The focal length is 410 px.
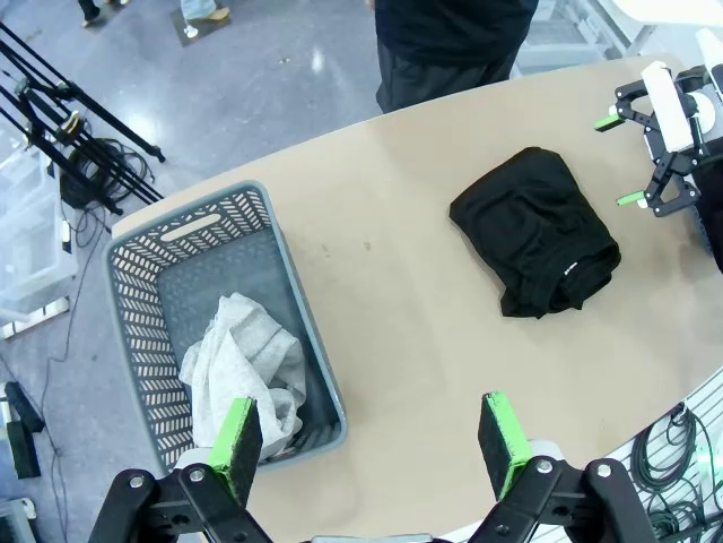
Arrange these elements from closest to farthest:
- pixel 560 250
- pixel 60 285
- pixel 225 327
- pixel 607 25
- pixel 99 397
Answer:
pixel 225 327, pixel 560 250, pixel 99 397, pixel 60 285, pixel 607 25

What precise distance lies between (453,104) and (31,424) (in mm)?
2029

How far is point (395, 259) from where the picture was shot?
54.5cm

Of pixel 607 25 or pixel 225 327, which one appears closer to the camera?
pixel 225 327

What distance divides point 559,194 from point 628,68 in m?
0.402

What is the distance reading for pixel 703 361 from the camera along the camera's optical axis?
1.589 feet

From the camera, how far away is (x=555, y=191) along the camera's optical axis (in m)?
0.503

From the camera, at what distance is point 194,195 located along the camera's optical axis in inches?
23.21

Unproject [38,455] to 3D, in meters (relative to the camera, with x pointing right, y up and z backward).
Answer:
(-1.505, -0.859, -1.339)

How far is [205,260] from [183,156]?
4.144 ft

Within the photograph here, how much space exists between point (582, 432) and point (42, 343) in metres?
2.026

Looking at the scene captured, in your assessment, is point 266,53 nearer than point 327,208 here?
No

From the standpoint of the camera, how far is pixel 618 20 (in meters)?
1.609

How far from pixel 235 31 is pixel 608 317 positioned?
2.043 m

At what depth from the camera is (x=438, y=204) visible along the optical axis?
559 millimetres

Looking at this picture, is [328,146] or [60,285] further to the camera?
[60,285]

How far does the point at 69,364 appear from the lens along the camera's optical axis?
142.4 centimetres

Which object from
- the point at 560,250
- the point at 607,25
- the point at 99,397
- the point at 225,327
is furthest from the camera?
the point at 607,25

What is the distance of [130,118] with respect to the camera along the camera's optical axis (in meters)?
1.674

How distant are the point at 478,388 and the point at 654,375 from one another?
291 mm

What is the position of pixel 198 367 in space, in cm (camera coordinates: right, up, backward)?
(-17.8, -10.4, -41.8)

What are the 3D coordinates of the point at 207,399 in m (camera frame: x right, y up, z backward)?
(-0.163, -0.136, -0.401)

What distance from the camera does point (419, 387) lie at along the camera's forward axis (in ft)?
1.664
